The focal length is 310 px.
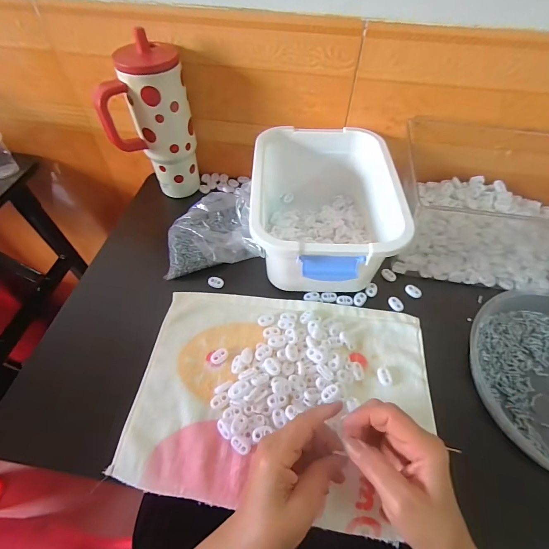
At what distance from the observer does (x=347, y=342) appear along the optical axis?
0.395 meters

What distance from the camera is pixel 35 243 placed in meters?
1.080

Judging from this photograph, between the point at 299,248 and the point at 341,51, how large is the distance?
28.8 centimetres

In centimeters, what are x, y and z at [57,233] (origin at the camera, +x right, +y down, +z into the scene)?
(-52.8, -10.0, 75.9)

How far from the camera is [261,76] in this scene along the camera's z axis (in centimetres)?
46.6

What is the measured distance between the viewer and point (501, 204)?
19.30 inches

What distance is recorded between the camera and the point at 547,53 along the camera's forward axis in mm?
380

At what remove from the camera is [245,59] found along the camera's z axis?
17.64 inches

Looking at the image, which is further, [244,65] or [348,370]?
[244,65]

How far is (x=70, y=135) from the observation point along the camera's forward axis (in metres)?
0.589

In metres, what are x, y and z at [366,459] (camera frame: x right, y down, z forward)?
(0.077, 0.155, 0.260)

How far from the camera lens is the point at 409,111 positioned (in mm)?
464

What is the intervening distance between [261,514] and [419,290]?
13.41 inches

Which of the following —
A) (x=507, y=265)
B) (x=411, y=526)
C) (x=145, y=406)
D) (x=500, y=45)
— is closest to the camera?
(x=411, y=526)

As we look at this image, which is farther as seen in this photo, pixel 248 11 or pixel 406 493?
pixel 248 11

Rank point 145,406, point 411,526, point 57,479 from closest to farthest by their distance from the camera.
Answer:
point 411,526, point 145,406, point 57,479

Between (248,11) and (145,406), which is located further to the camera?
(248,11)

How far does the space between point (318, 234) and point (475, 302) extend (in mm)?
245

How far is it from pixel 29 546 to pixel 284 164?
0.882m

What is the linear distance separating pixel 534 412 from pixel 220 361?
14.52 inches

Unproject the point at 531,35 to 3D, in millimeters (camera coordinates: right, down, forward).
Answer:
(307, -286, 374)

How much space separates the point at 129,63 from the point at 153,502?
644 mm

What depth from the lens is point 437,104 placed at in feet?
1.494
